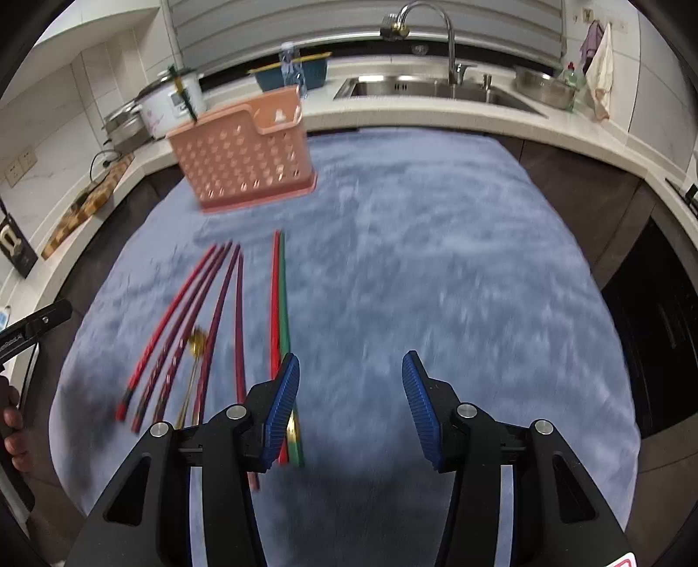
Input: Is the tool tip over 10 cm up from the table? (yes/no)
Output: no
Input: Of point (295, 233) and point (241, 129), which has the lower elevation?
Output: point (295, 233)
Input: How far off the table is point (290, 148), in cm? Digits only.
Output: 6.4
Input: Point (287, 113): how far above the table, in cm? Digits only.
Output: 10.0
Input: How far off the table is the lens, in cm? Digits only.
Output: 18.4
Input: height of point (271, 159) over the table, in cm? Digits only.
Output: 5.6
